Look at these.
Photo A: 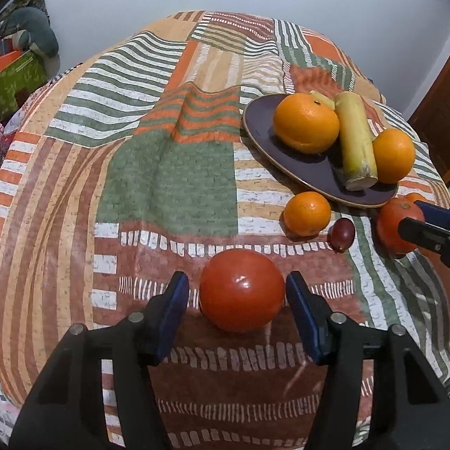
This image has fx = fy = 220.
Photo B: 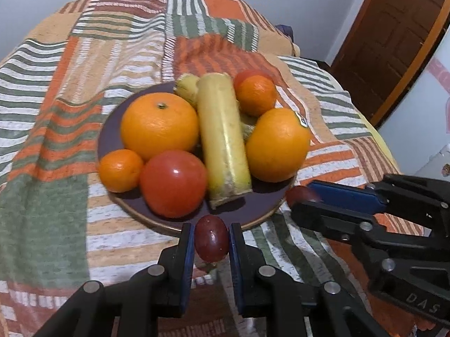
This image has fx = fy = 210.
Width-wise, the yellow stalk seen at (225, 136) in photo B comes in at 32 mm.
